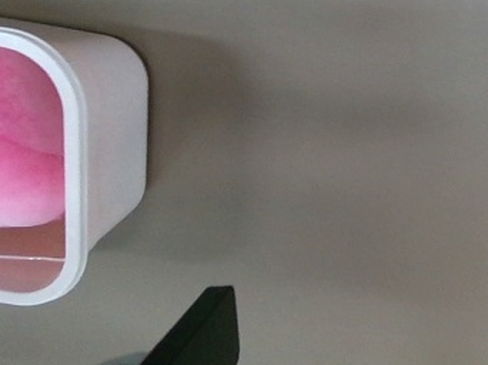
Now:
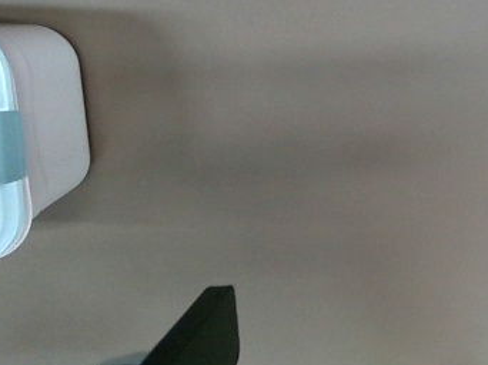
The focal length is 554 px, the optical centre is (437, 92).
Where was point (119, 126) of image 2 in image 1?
[182, 154]
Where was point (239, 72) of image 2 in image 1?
[324, 116]
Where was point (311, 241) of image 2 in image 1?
[375, 306]
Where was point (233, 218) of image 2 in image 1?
[293, 270]
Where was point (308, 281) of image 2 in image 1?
[365, 346]
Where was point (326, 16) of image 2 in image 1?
[432, 69]
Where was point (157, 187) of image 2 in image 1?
[215, 225]
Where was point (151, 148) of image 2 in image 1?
[214, 184]
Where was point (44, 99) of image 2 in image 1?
[113, 129]
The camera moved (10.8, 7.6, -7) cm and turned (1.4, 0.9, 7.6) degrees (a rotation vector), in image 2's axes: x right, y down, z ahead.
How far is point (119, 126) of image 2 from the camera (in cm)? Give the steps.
Match in image 1: (182, 154)
Lens distortion: small
Corrected for the turn = (182, 154) rotated by (-1.4, -0.9, -7.6) degrees = (182, 202)
Parallax in y = 202 − 126 = 76 px
Pixels from centre = 202 − 92 = 110 px
Depth = (focal length × move down − pixels from centre × move ahead) ÷ parallax = (554 × 7.6 − 110 × (-7)) ÷ 76 = (4210.4 − (-770)) ÷ 76 = 4980.4 ÷ 76 = 65.5 cm
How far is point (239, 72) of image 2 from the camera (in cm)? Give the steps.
Match in image 1: (324, 116)
Lens distortion: small
Corrected for the turn = (324, 116) rotated by (-1.4, -0.9, -7.6) degrees = (320, 145)
Parallax in x = 320 − 239 = 81 px
Pixels from centre = 320 − 437 = -117 px
Depth = (focal length × move right − pixels from centre × move ahead) ÷ parallax = (554 × 10.8 − (-117) × (-7)) ÷ 81 = (5983.2 − 819) ÷ 81 = 5164.2 ÷ 81 = 63.8 cm
